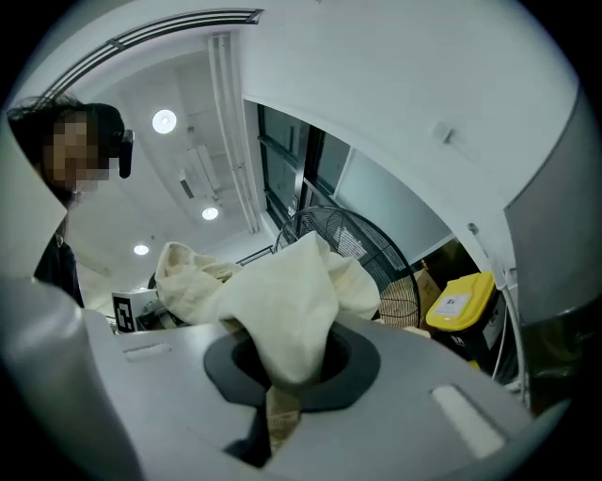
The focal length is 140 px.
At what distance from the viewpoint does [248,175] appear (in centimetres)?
370.8

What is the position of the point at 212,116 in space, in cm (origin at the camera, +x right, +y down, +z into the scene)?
(-205.6, -286.3, 246.3)

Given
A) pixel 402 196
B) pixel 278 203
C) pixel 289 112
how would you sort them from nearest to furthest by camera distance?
pixel 402 196, pixel 289 112, pixel 278 203

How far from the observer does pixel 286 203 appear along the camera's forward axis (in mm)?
3542

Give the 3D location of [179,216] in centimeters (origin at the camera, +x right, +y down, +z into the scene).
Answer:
(-380.6, -61.9, 374.0)

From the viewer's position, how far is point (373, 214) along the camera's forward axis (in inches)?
55.14

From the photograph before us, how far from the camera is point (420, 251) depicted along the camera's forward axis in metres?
1.078

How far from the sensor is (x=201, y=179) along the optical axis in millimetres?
3360

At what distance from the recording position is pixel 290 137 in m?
2.177

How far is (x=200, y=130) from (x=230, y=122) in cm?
84.2

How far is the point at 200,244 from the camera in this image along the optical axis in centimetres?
481.2

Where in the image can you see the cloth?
(281,302)

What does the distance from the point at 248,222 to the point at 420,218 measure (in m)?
5.088

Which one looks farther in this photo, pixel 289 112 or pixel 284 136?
pixel 284 136

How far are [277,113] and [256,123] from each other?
818 mm

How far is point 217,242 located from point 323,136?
524.3cm

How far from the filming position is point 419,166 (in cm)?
59.4
